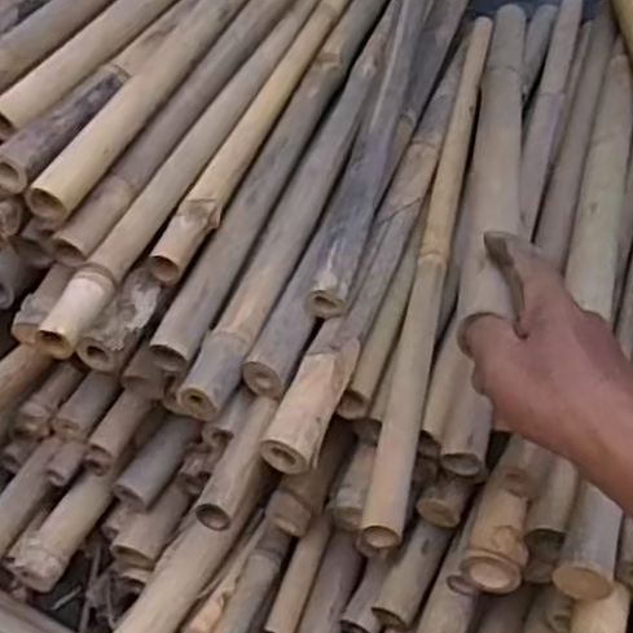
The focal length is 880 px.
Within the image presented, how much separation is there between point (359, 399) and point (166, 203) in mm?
206

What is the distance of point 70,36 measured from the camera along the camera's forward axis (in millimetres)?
706

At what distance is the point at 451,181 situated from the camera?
0.770m

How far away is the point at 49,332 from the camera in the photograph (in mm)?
568

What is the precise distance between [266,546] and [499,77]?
1.543ft

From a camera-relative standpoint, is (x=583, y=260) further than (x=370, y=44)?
No

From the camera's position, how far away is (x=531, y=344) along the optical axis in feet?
1.491

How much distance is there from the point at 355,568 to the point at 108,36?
1.567 feet

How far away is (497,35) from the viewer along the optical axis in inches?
35.98

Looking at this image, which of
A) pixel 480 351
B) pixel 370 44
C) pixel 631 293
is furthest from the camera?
pixel 370 44

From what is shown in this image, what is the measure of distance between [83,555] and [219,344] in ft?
1.269

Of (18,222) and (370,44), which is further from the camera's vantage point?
(370,44)

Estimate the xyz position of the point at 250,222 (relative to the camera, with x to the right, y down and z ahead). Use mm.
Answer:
(-54, -78, 722)

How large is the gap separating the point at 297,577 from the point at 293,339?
0.212m

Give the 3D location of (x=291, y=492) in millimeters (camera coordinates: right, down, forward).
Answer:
(-19, 137, 699)

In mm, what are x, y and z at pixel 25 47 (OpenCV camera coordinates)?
(-225, -208, 682)

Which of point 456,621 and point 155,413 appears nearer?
point 456,621

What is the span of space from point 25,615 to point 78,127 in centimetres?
43.8

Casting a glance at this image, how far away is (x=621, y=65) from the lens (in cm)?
81.8

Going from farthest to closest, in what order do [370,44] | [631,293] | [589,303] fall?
[370,44] > [631,293] > [589,303]

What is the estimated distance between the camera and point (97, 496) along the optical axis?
29.69 inches

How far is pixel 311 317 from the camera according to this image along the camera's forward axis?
0.646m

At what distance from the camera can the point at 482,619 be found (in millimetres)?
656
